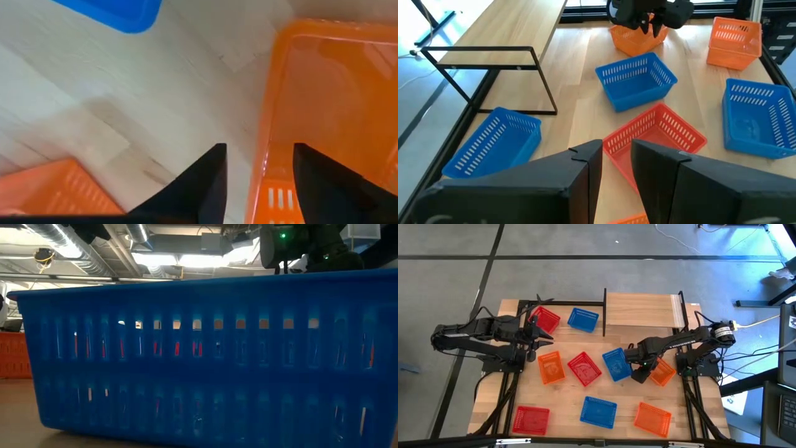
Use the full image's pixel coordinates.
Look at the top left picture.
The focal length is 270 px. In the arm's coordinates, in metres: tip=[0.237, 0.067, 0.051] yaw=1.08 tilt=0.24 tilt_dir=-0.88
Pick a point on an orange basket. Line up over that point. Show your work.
Orange basket: pixel (372, 118)
Where the gripper would land: (265, 85)
Error right in the picture: about 0.066 m
Error up in the picture: about -0.020 m
Picture right, in the arm's axes = (cos(yaw), sin(yaw)) = (cos(1.08), sin(1.08)) = (0.471, 0.882)
Picture up, in the arm's axes = (-sin(yaw), cos(yaw)) = (-0.882, 0.471)
Move = error right * picture right + error up * picture up = 0.066 * (0.471, 0.882) + (-0.020) * (-0.882, 0.471) = (0.049, 0.049) m
Target = tip + move = (0.237, 0.067) + (0.049, 0.049) = (0.286, 0.116) m
Distance to move = sqrt(0.049^2 + 0.049^2) = 0.069 m
Lined up before the move (within 0.02 m)? 0.069 >= 0.02, so no
